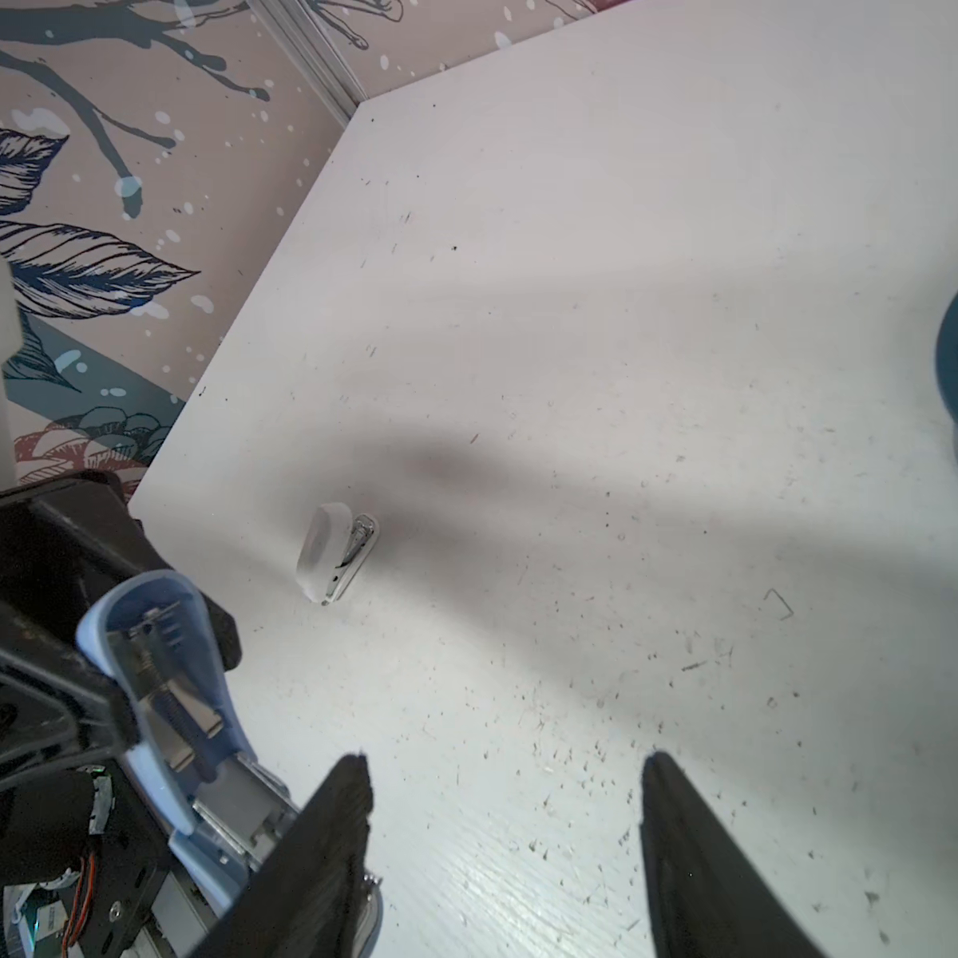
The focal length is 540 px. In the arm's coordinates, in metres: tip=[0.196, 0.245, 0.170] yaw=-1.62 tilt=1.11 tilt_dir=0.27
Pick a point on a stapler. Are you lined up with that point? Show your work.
Stapler: pixel (113, 613)
Going straight down, the gripper lands at: (712, 801)
Offset right in the image ≈ -0.088 m
Offset up in the image ≈ 0.034 m
Image right, in the arm's axes = (cos(yaw), sin(yaw)) = (cos(-1.62), sin(-1.62)) = (-0.049, -0.999)
Image up, in the arm's axes = (-sin(yaw), cos(yaw)) = (0.999, -0.049)
Move = offset right · image right + offset up · image up = -0.088 · (-0.049, -0.999) + 0.034 · (0.999, -0.049) = (0.038, 0.086) m
Target = tip + move = (0.196, 0.245) + (0.038, 0.086) = (0.234, 0.331) m
Length of the move = √(0.038² + 0.086²) = 0.094 m
Lined up (within 0.02 m)? 0.094 ≥ 0.02, so no
